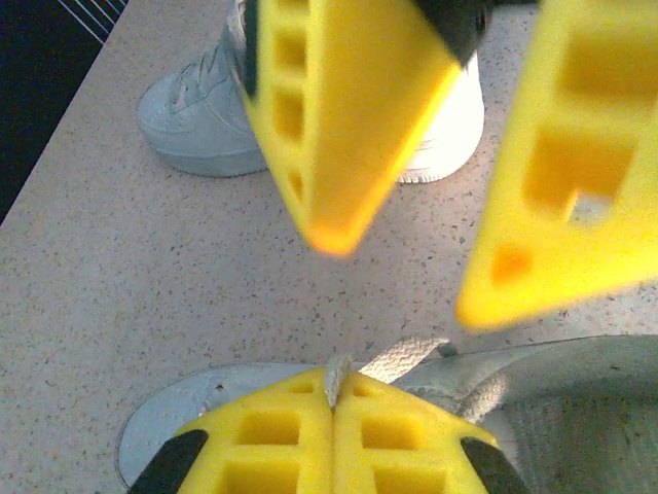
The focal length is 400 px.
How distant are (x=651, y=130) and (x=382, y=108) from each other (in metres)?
0.05

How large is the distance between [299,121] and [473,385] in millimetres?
87

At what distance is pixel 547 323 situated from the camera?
0.20 metres

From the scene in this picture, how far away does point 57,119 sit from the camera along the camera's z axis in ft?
1.57

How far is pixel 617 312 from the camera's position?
19.3 centimetres

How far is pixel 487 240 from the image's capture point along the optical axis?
0.06 metres

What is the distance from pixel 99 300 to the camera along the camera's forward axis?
324 millimetres

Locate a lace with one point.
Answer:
(331, 380)

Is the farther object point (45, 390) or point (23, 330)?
point (23, 330)

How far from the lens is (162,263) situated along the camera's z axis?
0.32m

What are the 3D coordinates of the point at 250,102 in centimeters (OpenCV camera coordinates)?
(-1.7, -3.2, 8.9)

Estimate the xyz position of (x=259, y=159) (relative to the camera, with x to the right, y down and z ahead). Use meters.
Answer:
(-0.052, -0.065, 0.300)

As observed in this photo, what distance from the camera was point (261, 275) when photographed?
0.908 ft

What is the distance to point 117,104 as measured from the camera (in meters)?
0.45

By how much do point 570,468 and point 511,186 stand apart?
15.7cm

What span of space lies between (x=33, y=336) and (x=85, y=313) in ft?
0.18

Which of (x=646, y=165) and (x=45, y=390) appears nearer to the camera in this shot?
(x=646, y=165)

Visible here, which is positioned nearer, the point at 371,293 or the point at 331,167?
the point at 331,167
